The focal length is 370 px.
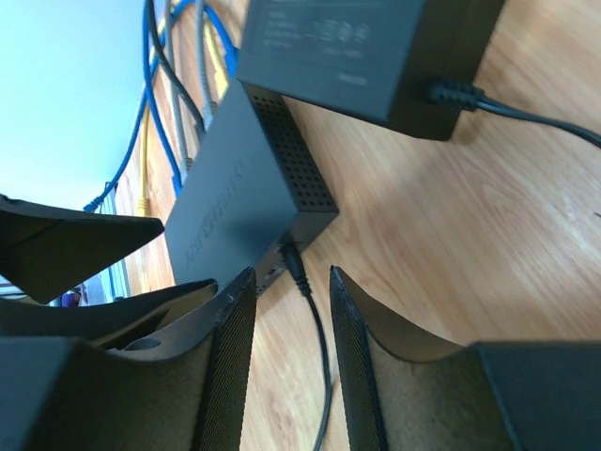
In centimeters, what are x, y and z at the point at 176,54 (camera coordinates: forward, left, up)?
(35.3, 11.8, 16.6)

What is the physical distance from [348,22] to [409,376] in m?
0.109

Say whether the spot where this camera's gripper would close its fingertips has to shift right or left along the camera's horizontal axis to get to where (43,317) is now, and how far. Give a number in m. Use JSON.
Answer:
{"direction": "left", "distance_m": 0.081}

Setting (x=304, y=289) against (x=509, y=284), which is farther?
(x=304, y=289)

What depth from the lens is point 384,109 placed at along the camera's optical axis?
0.104 metres

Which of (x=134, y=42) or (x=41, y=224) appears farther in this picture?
(x=134, y=42)

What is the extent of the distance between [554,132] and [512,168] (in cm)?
1.4

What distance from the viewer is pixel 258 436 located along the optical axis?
230 millimetres

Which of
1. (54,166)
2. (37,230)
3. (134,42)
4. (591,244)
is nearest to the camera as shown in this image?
(591,244)

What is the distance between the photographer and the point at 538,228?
0.104m

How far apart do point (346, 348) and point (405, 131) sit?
6.5cm

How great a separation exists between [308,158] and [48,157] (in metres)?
0.519

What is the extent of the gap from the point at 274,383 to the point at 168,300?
0.087 m

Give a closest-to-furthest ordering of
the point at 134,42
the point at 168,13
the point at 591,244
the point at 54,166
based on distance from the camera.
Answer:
the point at 591,244 → the point at 168,13 → the point at 134,42 → the point at 54,166

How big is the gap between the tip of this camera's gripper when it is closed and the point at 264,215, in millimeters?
40

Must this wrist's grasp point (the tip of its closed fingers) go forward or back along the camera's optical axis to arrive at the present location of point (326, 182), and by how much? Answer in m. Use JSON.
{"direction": "forward", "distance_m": 0.029}

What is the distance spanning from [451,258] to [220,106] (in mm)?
156

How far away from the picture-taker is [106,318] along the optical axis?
141 mm

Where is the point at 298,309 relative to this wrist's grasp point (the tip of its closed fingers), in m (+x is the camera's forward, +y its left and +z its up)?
(0.048, -0.002, -0.026)

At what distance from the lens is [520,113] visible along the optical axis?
0.307ft

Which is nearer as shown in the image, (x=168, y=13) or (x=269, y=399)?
(x=269, y=399)

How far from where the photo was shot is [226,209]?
211 mm

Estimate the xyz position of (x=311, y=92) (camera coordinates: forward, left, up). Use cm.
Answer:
(13.0, -0.5, 4.7)

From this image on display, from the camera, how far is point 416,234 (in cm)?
13.8

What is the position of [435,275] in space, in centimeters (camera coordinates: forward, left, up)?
(13.1, -5.0, -1.9)

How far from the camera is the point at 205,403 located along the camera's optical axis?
0.061 metres

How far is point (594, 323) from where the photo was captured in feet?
0.308
